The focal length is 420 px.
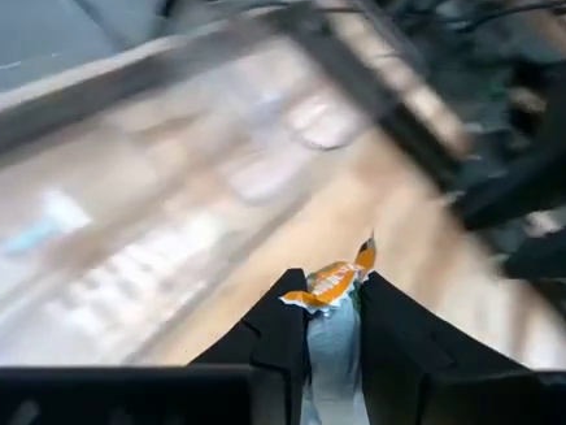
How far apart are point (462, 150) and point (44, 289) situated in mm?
587

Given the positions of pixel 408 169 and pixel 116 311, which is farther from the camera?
pixel 408 169

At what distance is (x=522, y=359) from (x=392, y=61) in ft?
1.527

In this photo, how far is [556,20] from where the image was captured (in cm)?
150.1

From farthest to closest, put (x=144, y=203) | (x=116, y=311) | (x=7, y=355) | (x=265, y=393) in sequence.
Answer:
(x=144, y=203) > (x=116, y=311) > (x=7, y=355) > (x=265, y=393)

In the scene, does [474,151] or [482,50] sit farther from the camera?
[482,50]

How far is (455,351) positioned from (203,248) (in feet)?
0.963

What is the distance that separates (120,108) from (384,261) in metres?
0.296

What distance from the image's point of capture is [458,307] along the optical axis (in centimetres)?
46.7

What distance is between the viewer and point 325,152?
1.576 ft

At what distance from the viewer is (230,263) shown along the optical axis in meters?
0.349

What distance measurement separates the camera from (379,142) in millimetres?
546

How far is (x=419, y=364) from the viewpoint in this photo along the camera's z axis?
0.201 feet

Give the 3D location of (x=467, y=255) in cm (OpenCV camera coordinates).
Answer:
(23.5, 5.4, 52.5)

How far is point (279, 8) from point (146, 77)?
235 mm

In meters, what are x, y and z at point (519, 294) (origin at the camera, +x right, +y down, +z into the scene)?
(0.313, 0.108, 0.542)

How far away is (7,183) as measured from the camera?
0.289m

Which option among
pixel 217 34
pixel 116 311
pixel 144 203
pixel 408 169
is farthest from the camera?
pixel 408 169

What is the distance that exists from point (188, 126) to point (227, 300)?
0.554ft

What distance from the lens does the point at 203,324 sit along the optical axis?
0.312 m

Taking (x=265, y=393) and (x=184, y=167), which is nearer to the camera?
(x=265, y=393)

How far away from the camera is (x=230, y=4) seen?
0.466m

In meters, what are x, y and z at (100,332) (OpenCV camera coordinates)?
(-0.118, 0.078, 0.274)
